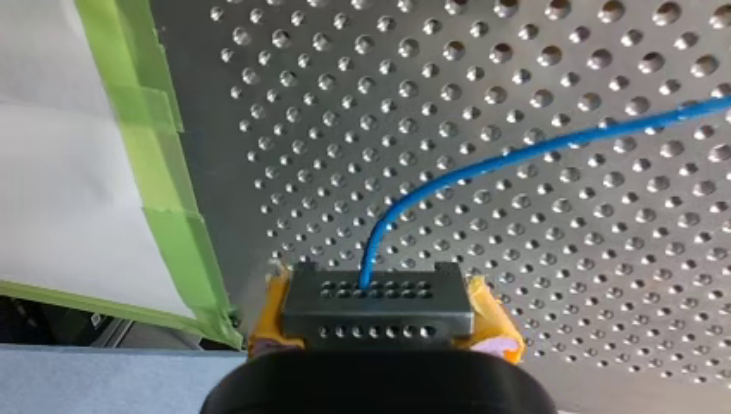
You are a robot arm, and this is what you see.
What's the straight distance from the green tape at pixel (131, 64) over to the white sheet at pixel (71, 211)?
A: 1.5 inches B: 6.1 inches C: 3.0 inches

B

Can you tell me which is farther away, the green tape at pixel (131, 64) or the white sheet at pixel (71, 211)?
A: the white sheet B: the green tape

A

